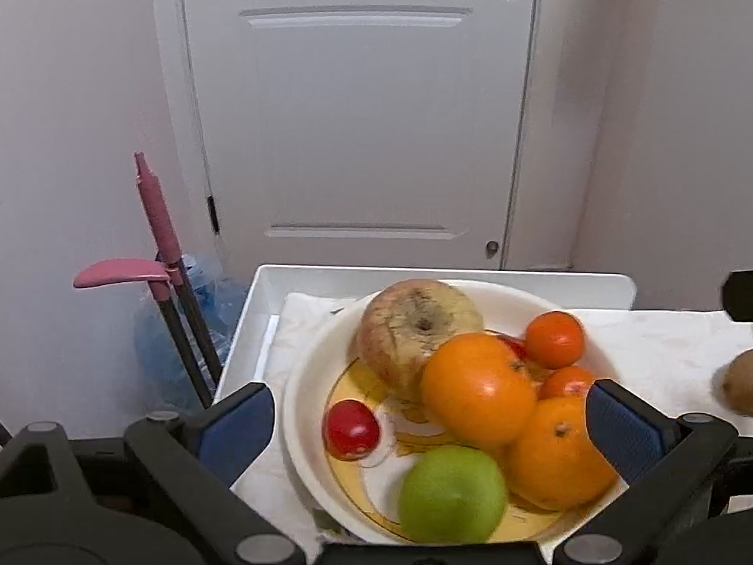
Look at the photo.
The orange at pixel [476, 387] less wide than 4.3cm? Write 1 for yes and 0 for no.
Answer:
0
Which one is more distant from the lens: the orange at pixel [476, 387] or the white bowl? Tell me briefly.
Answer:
My answer is the white bowl.
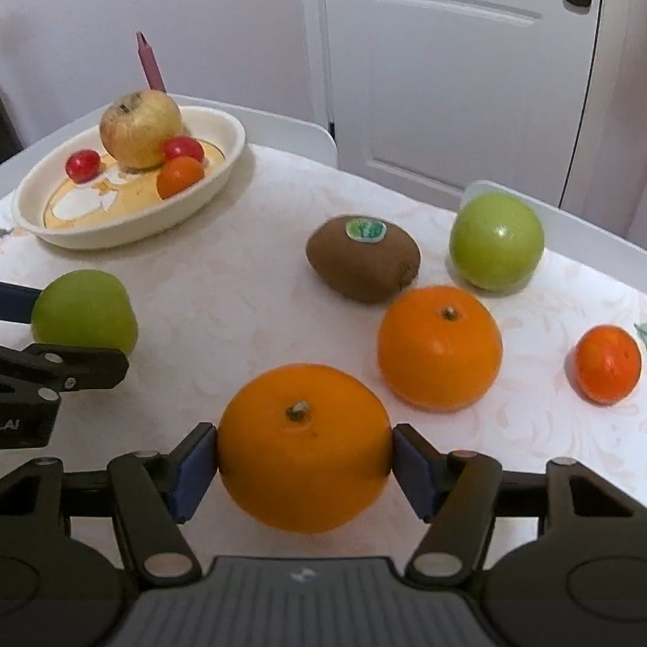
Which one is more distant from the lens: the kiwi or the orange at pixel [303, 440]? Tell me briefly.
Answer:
My answer is the kiwi.
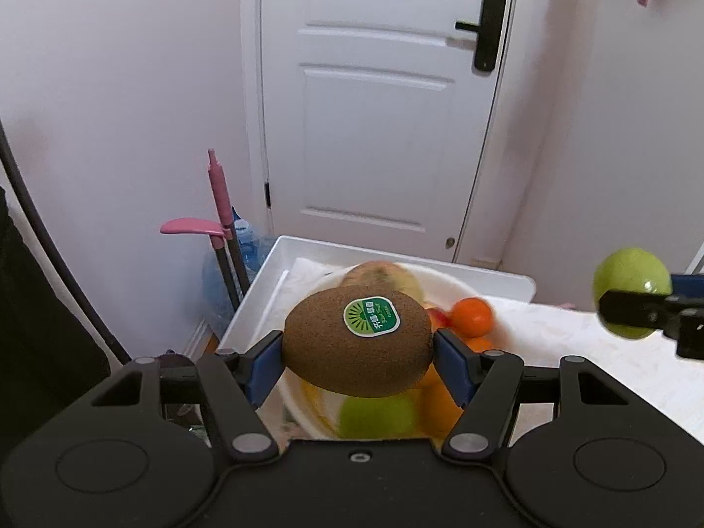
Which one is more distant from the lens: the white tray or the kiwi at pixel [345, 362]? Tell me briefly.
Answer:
My answer is the white tray.
